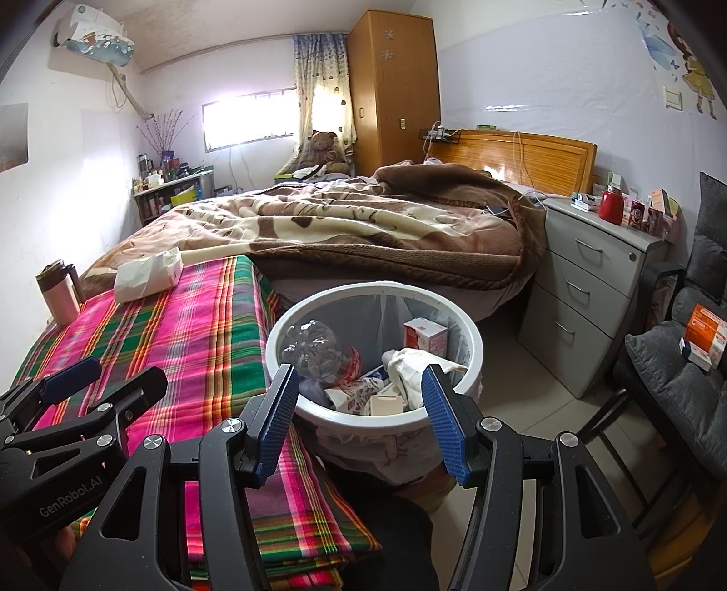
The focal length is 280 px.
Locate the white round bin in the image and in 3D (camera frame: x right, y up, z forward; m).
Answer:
(473, 346), at (0.125, -0.047, 0.280)

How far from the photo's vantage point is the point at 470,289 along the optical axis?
0.678 m

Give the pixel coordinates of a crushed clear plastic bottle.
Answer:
(318, 353)

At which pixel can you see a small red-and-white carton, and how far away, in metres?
(425,337), 0.336 metres

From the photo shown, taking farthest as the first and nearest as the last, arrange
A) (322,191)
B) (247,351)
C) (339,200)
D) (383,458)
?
(322,191), (339,200), (247,351), (383,458)

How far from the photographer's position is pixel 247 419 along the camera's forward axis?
3.25 inches

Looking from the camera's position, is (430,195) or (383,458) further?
(430,195)

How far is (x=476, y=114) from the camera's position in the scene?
144.9 centimetres

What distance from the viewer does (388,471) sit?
0.233 m

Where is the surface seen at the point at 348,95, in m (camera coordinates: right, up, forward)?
(-0.078, 1.971, 2.146)

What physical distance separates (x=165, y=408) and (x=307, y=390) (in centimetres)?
17.5

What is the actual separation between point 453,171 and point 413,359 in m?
1.021

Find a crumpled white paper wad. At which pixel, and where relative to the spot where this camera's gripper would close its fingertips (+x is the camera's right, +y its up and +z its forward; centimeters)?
(409, 364), offset (5.4, -2.7, 15.3)

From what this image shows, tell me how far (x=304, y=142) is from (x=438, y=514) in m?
2.763

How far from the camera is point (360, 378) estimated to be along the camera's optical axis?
1.144 feet

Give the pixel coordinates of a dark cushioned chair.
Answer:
(673,387)

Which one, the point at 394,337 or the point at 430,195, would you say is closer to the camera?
the point at 394,337

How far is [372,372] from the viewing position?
37.8 cm

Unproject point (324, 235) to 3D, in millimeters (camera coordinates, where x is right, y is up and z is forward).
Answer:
(-92, 190, 778)

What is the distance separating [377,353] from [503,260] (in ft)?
1.590

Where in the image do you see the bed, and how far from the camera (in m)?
(364,227), 0.754 m

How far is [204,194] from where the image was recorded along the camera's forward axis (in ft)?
6.825

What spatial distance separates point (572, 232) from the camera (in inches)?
25.17
